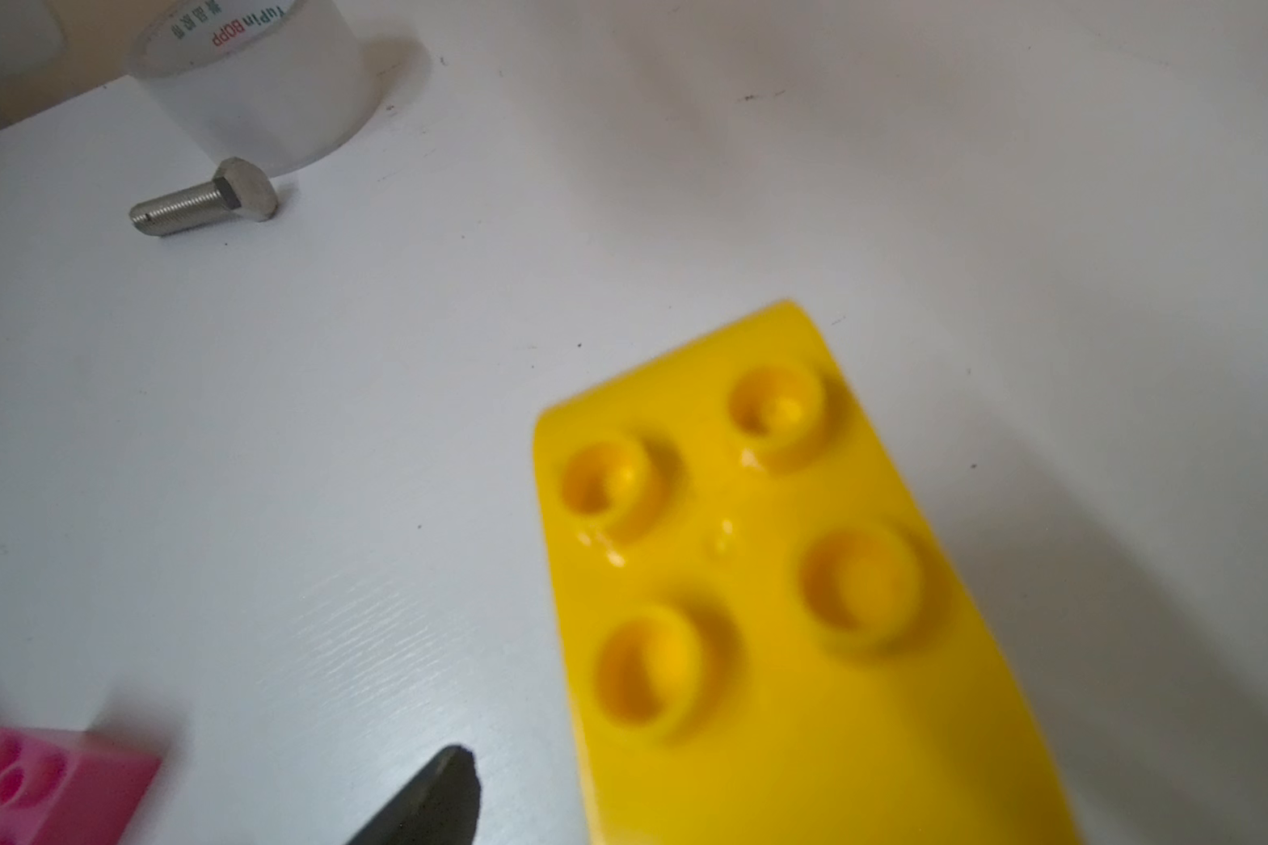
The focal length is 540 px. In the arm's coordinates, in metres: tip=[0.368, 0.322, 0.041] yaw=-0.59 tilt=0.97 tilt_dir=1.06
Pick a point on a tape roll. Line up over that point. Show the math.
Tape roll: pixel (246, 82)
Where the gripper would land: (719, 790)
Gap right in the picture: about -0.208 m
Gap up in the picture: about 0.260 m
Picture right, in the arm's axes = (cos(yaw), sin(yaw)) = (cos(-0.59), sin(-0.59)) = (0.831, -0.556)
Picture up, in the arm's axes = (-sin(yaw), cos(yaw)) = (0.556, 0.831)
Move = gap right * picture right + gap up * picture up = -0.208 * (0.831, -0.556) + 0.260 * (0.556, 0.831) = (-0.028, 0.332) m
New position = tip + move = (0.368, 0.322) + (-0.028, 0.332) = (0.340, 0.654) m
Length of the move = sqrt((-0.028)^2 + 0.332^2) = 0.333 m
Lined up before the move (within 0.02 m)? 0.333 >= 0.02, so no
